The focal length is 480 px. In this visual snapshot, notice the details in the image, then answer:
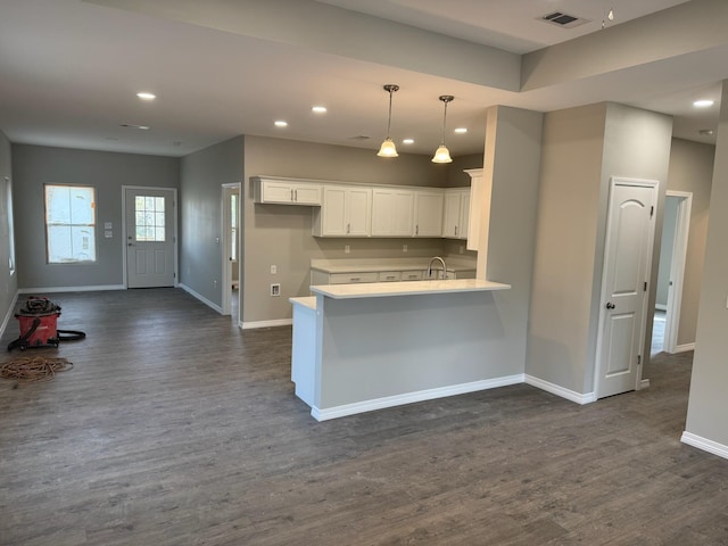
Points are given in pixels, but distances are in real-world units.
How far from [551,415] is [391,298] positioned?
169 cm

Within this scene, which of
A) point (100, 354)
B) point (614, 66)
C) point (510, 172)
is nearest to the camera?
point (614, 66)

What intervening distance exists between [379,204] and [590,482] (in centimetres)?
501

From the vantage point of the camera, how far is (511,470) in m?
3.19

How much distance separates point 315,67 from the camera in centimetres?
339

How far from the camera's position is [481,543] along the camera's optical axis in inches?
97.0

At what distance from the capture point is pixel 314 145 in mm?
7000

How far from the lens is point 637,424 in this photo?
399 centimetres

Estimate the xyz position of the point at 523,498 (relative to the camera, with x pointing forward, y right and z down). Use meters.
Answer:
(2.87, 0.95, 1.34)

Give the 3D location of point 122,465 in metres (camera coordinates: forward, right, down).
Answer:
(3.10, -1.55, 1.23)

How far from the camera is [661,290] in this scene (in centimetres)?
909

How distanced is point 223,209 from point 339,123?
9.15ft

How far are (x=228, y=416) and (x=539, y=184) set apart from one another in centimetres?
354

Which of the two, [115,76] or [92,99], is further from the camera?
[92,99]

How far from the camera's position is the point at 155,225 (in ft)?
32.7

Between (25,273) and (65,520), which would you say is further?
(25,273)

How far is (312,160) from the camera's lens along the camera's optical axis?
275 inches

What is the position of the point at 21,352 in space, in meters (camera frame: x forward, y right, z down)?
(5.39, -3.82, 0.88)

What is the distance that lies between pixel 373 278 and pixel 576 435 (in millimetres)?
3886

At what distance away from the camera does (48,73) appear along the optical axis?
381 cm

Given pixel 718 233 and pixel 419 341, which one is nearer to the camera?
pixel 718 233

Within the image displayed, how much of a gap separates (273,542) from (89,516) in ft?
3.34

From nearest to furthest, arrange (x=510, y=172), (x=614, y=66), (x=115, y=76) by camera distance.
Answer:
(x=614, y=66)
(x=115, y=76)
(x=510, y=172)
